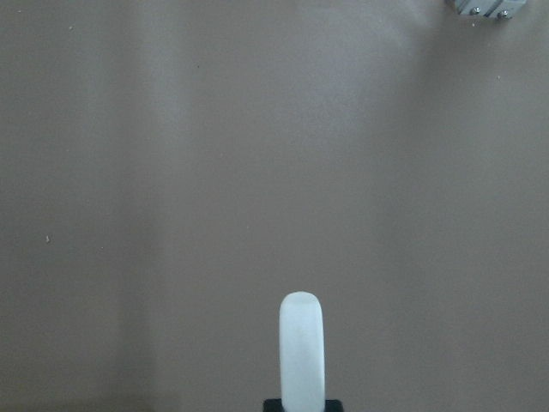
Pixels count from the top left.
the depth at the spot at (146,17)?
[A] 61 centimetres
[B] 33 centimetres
B

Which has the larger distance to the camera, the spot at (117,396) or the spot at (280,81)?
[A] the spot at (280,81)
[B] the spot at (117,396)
A

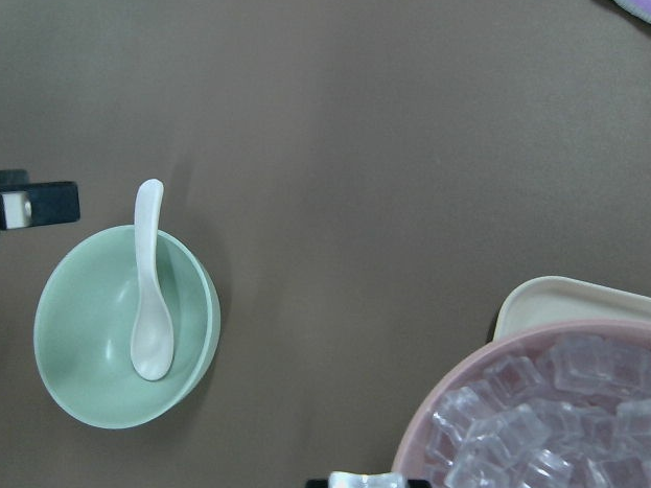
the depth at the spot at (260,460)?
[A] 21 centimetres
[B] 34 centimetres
B

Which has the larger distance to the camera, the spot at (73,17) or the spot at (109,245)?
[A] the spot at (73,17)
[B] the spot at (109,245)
A

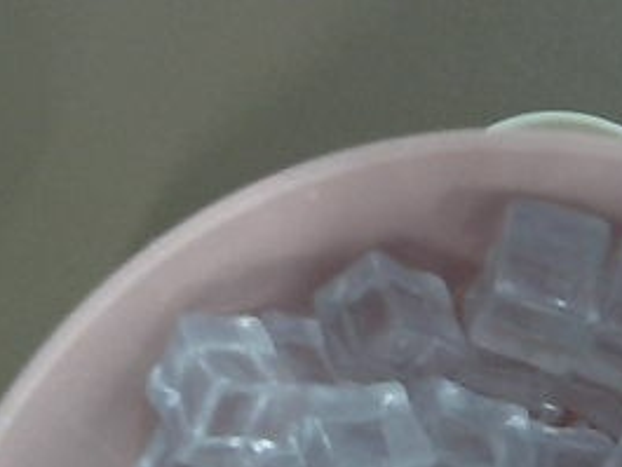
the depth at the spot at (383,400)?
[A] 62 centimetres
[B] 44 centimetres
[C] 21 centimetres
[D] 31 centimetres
C

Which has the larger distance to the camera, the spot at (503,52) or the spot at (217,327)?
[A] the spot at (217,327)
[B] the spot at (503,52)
B

